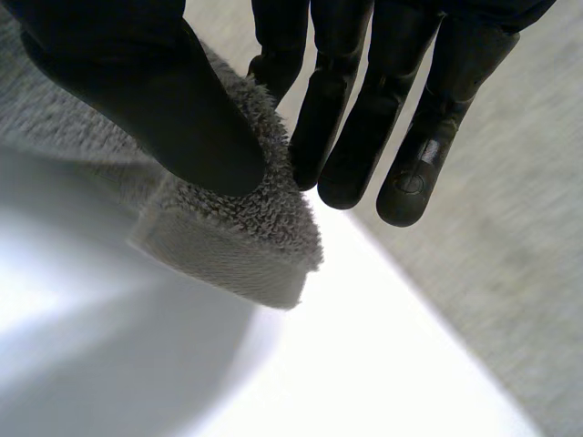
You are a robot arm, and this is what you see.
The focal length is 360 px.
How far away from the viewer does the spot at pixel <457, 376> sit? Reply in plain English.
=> Looking through the camera, the spot at pixel <457, 376> is about 481 millimetres away.
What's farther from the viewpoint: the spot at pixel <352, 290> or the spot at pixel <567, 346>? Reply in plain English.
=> Comparing the spot at pixel <567, 346> and the spot at pixel <352, 290>, the more distant object is the spot at pixel <567, 346>.
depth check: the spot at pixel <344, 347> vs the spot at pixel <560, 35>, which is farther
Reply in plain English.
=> When the spot at pixel <344, 347> and the spot at pixel <560, 35> are compared by camera distance, the farther is the spot at pixel <560, 35>.
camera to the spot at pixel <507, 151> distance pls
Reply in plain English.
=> Seen from the camera, the spot at pixel <507, 151> lies at a depth of 545 millimetres.
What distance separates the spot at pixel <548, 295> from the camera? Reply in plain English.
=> The spot at pixel <548, 295> is at a depth of 543 millimetres.
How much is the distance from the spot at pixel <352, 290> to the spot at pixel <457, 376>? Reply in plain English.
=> The spot at pixel <352, 290> and the spot at pixel <457, 376> sit about 196 millimetres from each other.
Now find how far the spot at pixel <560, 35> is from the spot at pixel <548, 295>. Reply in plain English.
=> The straight-line distance between the spot at pixel <548, 295> and the spot at pixel <560, 35> is 379 millimetres.
